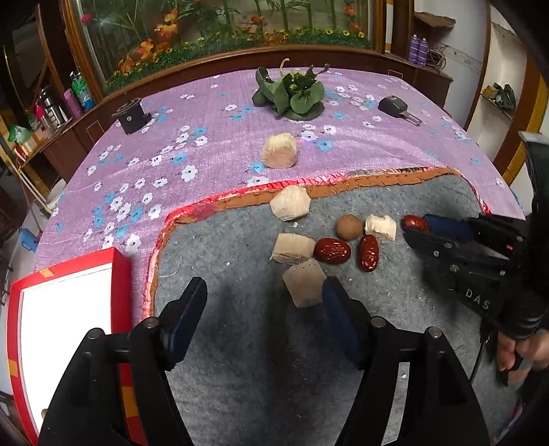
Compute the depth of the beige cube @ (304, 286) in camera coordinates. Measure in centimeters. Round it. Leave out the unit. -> 14
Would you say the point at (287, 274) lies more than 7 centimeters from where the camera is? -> yes
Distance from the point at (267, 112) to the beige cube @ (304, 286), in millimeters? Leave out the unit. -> 296
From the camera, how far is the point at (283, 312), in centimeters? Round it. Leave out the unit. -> 14
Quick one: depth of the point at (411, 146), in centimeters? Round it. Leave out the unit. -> 24
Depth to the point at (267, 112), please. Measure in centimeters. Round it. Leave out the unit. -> 32
